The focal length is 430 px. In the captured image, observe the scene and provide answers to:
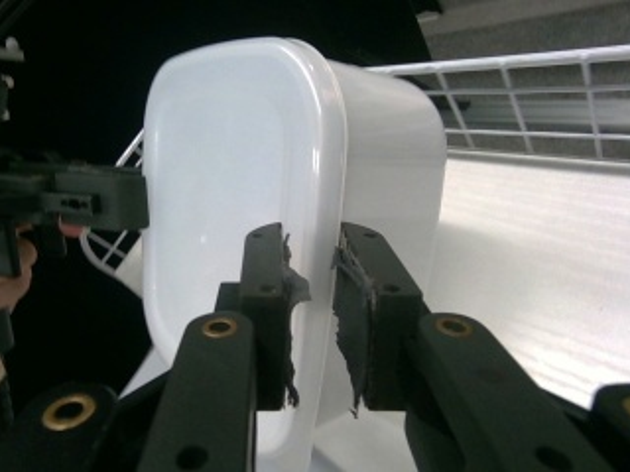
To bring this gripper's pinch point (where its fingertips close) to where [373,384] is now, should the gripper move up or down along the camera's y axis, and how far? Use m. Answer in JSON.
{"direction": "down", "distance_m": 0.020}

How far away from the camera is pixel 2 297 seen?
21.8 centimetres

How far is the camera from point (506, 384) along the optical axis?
0.184 ft

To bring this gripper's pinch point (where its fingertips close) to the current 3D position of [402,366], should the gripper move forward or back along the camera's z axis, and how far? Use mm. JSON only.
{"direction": "back", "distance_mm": 39}

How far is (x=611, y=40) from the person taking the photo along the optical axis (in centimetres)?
124.1

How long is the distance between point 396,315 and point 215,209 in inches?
3.98

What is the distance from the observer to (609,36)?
49.30 inches

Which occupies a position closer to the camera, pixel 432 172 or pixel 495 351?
pixel 495 351

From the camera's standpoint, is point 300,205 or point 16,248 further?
point 16,248

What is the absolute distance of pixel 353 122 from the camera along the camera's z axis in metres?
0.116

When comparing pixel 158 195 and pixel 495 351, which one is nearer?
pixel 495 351

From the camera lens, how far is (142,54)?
2.755 feet

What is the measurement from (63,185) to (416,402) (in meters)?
0.173

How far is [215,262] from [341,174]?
0.255ft

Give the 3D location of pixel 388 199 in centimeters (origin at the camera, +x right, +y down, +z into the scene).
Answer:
(2.3, -1.2, 14.2)

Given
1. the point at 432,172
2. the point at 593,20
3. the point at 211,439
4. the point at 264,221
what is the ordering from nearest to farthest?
the point at 211,439, the point at 264,221, the point at 432,172, the point at 593,20

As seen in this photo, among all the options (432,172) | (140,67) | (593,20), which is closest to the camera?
(432,172)

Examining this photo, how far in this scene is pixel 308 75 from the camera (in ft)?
0.336

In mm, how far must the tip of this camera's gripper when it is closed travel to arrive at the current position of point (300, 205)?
17

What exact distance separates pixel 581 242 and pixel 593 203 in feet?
0.062

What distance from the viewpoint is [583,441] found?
4.8cm

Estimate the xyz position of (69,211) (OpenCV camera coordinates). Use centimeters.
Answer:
(-10.7, -1.1, 17.7)

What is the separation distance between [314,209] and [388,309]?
3.6 cm

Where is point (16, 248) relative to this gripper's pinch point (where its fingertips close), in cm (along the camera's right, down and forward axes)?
(-13.2, -0.1, 6.7)

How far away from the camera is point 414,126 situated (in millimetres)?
149

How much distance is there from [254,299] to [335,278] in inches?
1.35

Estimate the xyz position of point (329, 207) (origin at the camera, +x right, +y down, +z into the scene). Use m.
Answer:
(0.003, -0.007, 0.102)
